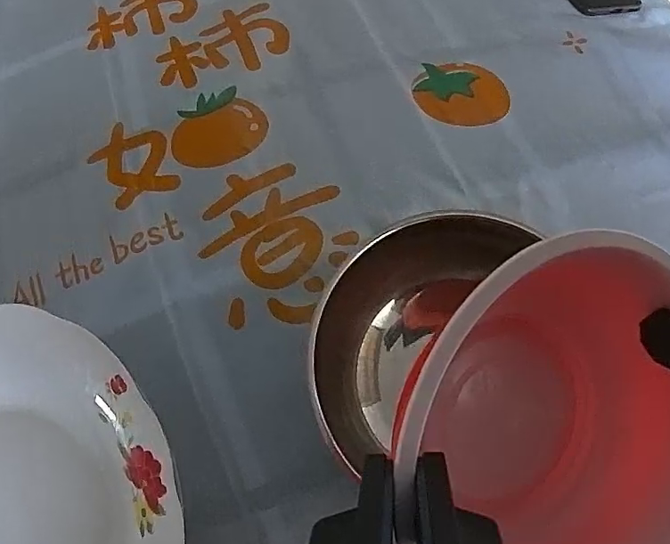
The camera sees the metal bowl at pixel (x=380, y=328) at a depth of 224mm.
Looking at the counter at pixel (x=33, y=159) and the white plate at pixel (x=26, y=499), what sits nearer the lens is the white plate.
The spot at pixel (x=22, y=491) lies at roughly 210mm from the camera.
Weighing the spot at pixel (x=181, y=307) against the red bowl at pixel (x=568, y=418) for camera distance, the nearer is the red bowl at pixel (x=568, y=418).
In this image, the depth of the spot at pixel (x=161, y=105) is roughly 309mm.
